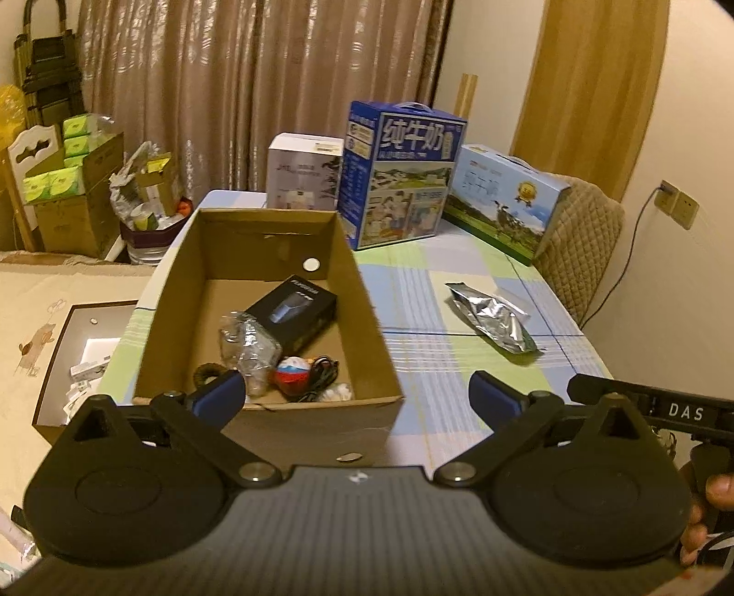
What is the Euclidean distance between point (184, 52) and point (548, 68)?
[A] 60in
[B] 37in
A
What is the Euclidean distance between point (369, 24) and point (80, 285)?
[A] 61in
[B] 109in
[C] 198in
A
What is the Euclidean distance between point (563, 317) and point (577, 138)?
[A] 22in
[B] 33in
A
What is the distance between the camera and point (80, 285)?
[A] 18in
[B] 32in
B
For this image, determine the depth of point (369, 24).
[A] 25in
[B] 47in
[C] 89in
B
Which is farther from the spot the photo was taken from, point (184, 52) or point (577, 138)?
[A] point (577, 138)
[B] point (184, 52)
B
